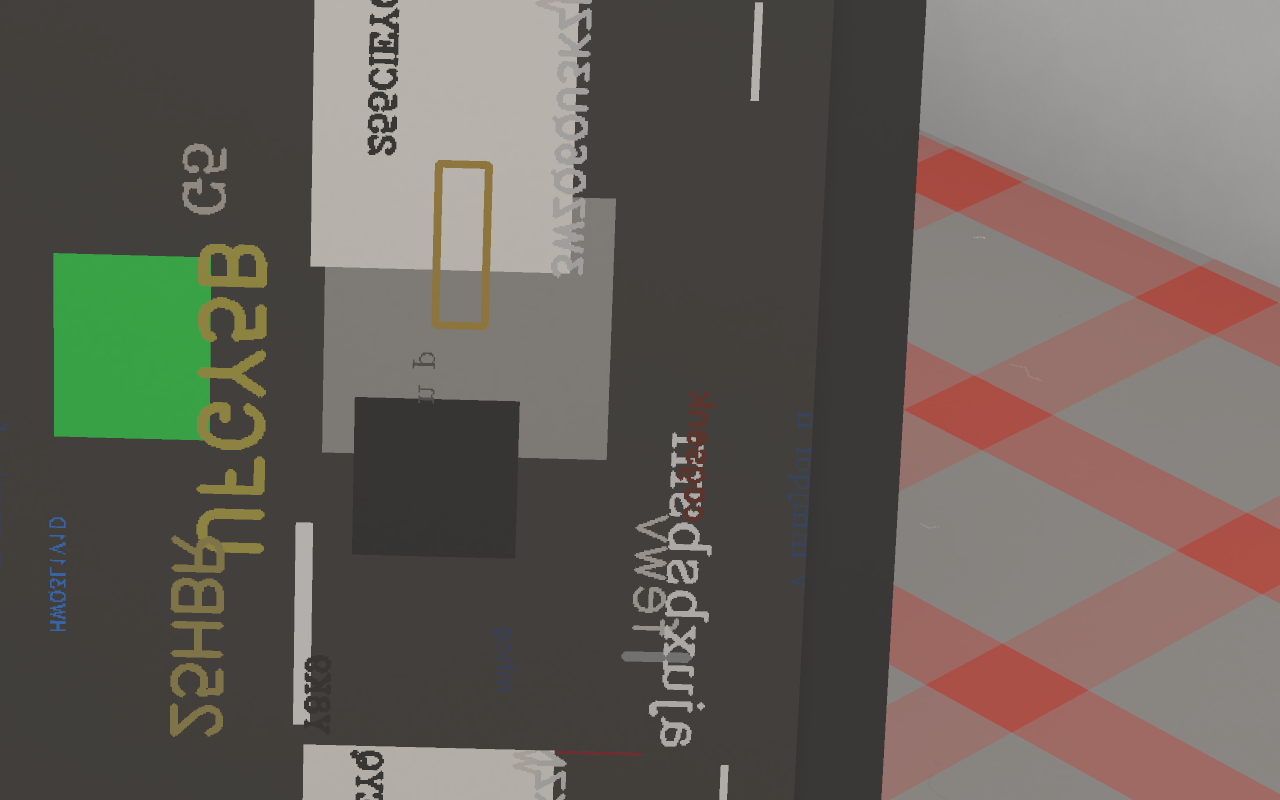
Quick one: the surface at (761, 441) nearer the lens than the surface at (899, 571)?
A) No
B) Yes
B) Yes
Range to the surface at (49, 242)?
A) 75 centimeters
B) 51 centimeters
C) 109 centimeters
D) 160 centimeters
B) 51 centimeters
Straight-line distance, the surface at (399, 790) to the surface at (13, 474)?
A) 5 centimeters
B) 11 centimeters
A) 5 centimeters
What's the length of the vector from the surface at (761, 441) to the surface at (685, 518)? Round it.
1 centimeter
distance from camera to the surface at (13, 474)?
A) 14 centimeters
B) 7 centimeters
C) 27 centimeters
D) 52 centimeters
D) 52 centimeters
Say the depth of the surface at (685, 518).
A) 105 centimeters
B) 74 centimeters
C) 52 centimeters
C) 52 centimeters
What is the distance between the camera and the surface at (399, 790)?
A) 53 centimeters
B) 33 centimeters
A) 53 centimeters
